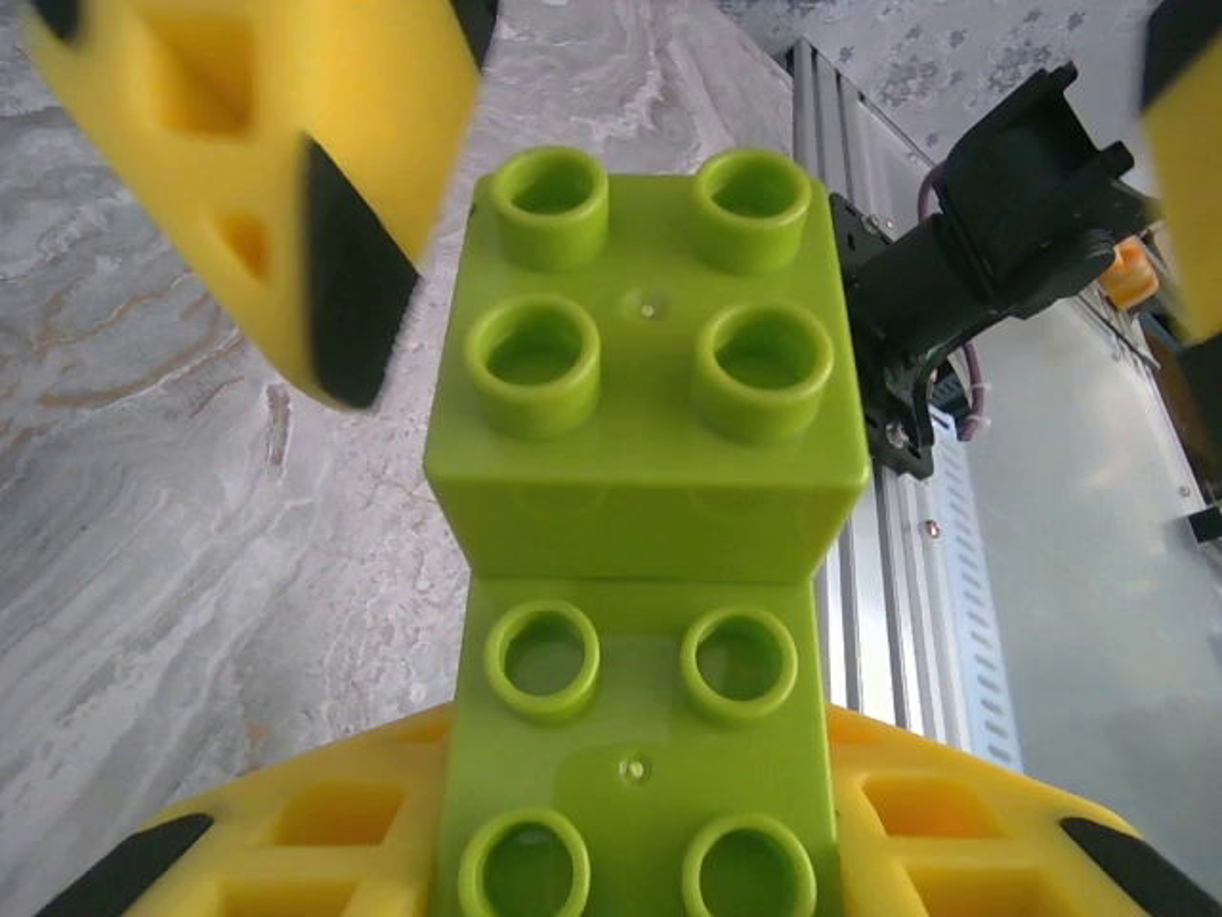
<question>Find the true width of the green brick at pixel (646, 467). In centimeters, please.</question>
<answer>That'd be about 3.2 cm.</answer>
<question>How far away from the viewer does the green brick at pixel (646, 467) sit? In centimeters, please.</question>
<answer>Close to 5.3 cm.</answer>
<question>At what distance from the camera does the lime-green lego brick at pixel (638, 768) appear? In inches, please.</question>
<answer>I'd estimate 2.3 in.</answer>
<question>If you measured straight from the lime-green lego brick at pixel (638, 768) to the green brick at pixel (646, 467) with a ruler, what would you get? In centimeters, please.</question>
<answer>Straight line: 2.5 cm.</answer>
